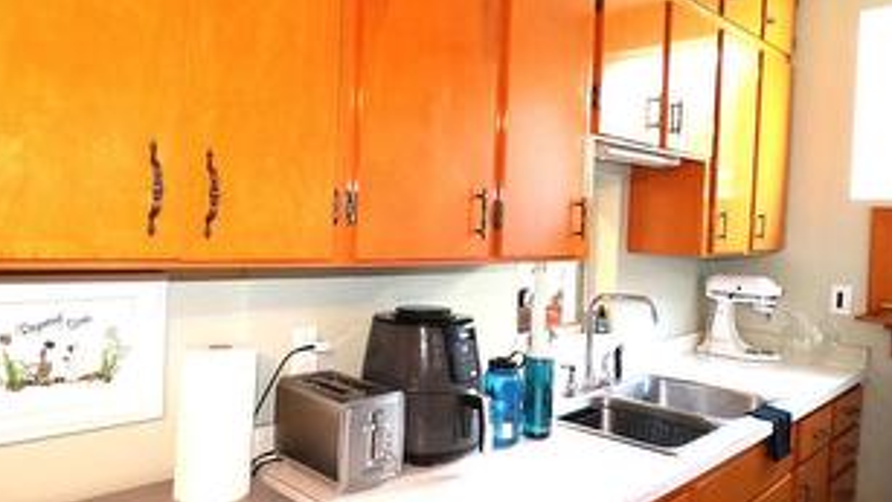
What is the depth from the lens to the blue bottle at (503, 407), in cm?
156.2
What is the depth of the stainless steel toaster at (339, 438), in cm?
124.3
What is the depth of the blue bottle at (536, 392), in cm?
162.6
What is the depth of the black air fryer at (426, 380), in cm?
139.8
